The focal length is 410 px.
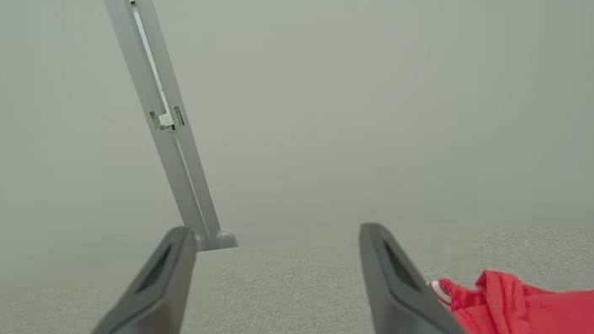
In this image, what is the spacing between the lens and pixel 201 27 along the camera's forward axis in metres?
0.710

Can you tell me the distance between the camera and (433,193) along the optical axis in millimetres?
786

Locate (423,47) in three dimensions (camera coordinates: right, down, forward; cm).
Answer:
(20.3, -19.1, 70.2)

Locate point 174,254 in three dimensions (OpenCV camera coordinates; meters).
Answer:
(-0.029, 0.021, 0.094)

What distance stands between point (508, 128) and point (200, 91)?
0.535 meters

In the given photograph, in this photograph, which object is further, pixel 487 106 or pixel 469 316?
pixel 487 106

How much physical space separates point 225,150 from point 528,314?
23.71 inches

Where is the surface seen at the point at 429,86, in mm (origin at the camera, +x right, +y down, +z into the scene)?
(219, -132, 722)

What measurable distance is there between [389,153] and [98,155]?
0.559 meters

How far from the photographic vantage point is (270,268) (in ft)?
1.446

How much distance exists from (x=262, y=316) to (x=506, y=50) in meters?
0.585

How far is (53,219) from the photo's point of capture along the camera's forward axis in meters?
0.855

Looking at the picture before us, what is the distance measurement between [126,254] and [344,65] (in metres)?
0.599

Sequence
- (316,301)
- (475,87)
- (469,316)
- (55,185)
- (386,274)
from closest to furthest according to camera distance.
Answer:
(386,274), (469,316), (316,301), (475,87), (55,185)

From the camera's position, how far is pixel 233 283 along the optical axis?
0.422 metres

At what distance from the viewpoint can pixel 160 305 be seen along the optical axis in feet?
0.261

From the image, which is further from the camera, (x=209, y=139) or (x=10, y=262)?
(x=10, y=262)

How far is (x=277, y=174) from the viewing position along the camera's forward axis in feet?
2.598

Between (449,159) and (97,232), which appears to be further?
(97,232)

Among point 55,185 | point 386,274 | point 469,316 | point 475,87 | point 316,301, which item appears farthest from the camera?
point 55,185

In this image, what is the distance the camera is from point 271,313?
36.2 cm

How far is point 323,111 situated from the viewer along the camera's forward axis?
2.446 feet

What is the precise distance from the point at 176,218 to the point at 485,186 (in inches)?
23.48
